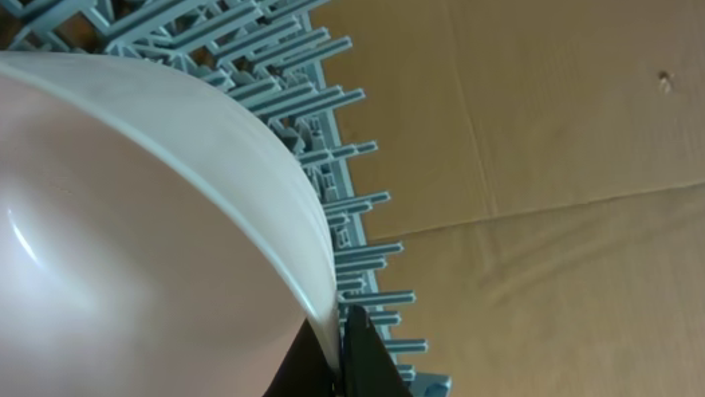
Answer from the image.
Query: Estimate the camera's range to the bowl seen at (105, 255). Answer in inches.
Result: 5.3 inches.
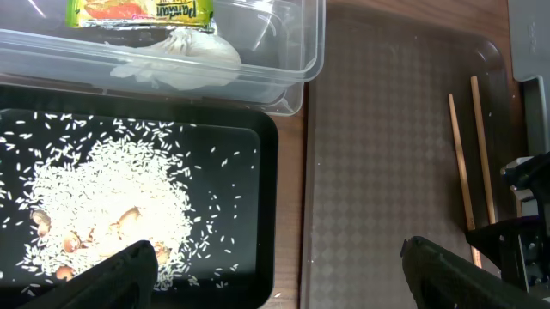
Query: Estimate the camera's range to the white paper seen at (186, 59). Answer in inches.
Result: 8.2 inches.
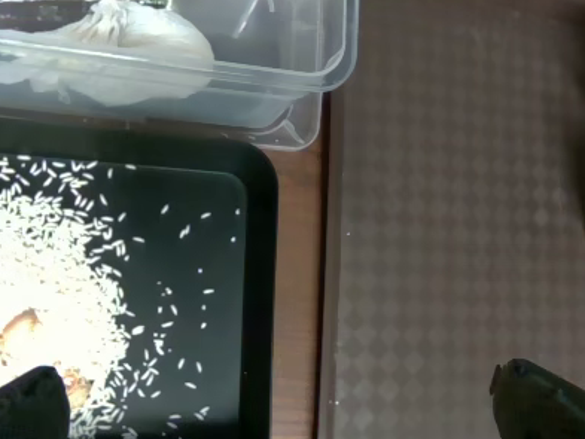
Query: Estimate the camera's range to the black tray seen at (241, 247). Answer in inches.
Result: 12.0 inches.
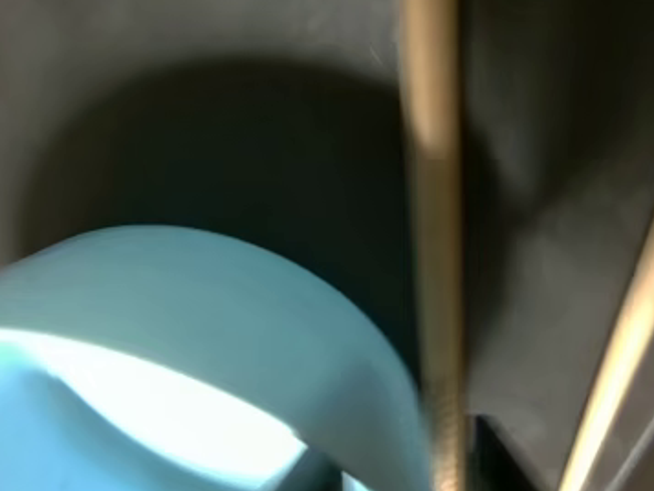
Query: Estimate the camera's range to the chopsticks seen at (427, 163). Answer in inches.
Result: 4.0 inches.
